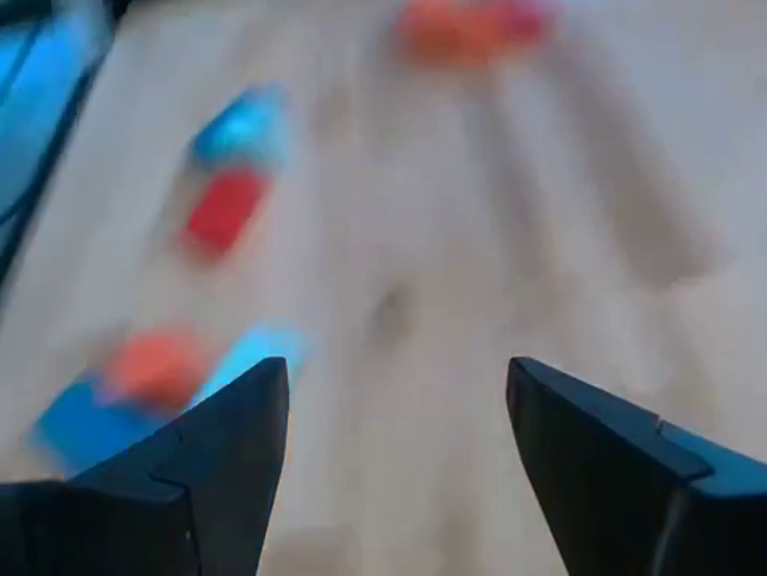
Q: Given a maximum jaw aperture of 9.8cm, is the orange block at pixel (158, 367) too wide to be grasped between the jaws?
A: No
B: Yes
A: A: No
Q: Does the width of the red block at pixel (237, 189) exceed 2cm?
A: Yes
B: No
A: A: Yes
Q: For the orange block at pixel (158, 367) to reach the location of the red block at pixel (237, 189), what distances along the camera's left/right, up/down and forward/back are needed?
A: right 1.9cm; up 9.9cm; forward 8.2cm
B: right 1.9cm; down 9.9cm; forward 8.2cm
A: A: right 1.9cm; up 9.9cm; forward 8.2cm
